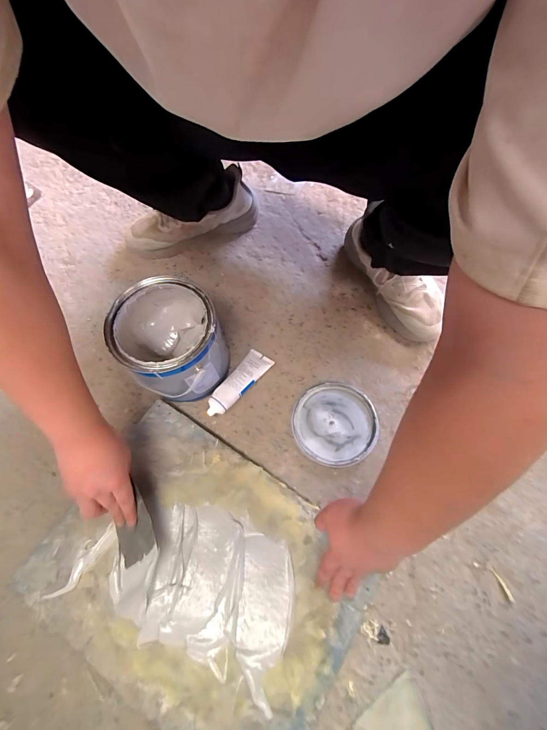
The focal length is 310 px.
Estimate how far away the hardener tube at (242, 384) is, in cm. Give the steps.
Edge pixels: (264, 356), (207, 413)
True size ~ 14.5 cm
Size in pixels = sqrt((264 - 207)**2 + (413 - 356)**2) = 81 px
Depth = focal length * true size / size in pixels = 310 * 14.5 / 81 = 55.5 cm
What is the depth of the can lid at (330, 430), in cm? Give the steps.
Edge pixels: (291, 425), (379, 425)
True size ~ 15.3 cm
Size in pixels = 379 - 291 = 88 px
Depth = focal length * true size / size in pixels = 310 * 15.3 / 88 = 53.9 cm
